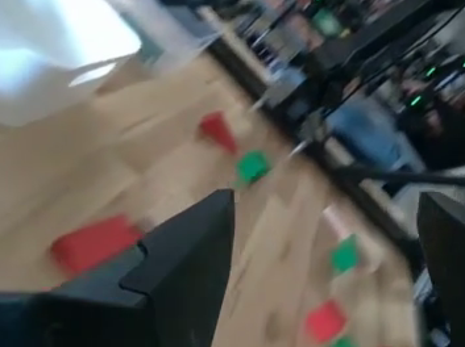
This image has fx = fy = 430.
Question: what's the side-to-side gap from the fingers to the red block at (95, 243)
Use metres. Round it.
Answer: left 0.16 metres

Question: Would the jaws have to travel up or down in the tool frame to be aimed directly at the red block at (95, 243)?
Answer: down

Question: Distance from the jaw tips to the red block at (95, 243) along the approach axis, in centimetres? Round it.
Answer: 17 centimetres

